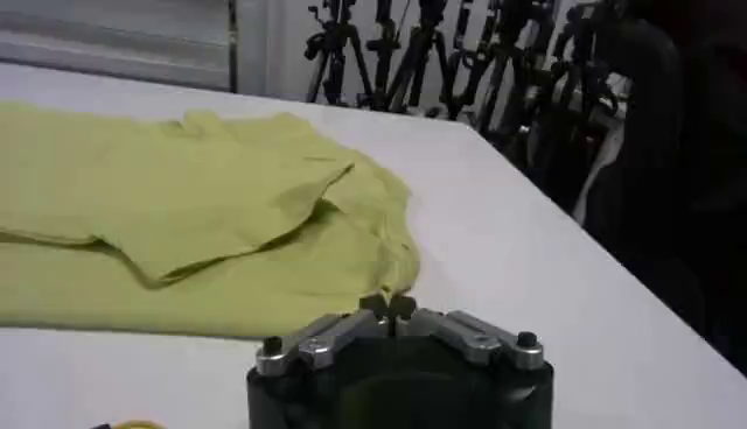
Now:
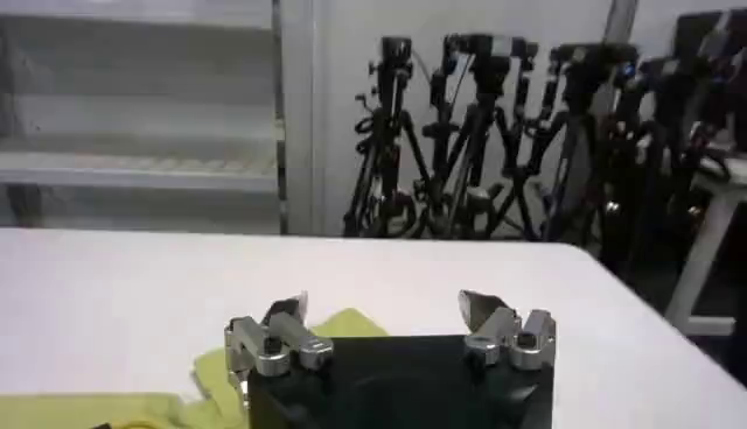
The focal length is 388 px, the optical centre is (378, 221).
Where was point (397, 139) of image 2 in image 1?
[344, 50]
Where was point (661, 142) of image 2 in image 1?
[573, 81]
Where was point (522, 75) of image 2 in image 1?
[463, 5]
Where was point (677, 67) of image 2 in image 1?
[592, 14]
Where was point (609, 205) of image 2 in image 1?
[522, 128]
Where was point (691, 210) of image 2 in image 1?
[587, 138]
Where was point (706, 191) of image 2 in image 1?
[603, 124]
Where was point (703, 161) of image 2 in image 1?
[601, 99]
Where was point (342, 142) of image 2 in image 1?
[295, 54]
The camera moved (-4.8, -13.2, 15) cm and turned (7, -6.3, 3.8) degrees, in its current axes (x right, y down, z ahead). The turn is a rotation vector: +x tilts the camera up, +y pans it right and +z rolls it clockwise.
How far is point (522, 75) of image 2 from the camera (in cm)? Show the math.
Match in image 1: (463, 5)
Lens distortion: small
Without the rotation = (463, 5) rotated by (-7, 6.3, -3.8) degrees = (490, 52)
Shift in x = 490 - 522 = -32 px
Pixels from centre = 490 - 378 = 112 px
Depth = (focal length * move right - pixels from centre * move ahead) / shift = (388 * (-4.8) - 112 * 15) / (-32) = (-1862.4 - 1680) / (-32) = -3542.4 / (-32) = 110.7 cm
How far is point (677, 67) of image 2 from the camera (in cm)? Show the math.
Match in image 1: (592, 14)
Lens distortion: small
Without the rotation = (592, 14) rotated by (-7, 6.3, -3.8) degrees = (623, 45)
Shift in x = 623 - 677 = -54 px
Pixels from centre = 623 - 378 = 245 px
Depth = (focal length * move right - pixels from centre * move ahead) / shift = (388 * (-4.8) - 245 * 15) / (-54) = (-1862.4 - 3675) / (-54) = -5537.4 / (-54) = 102.5 cm
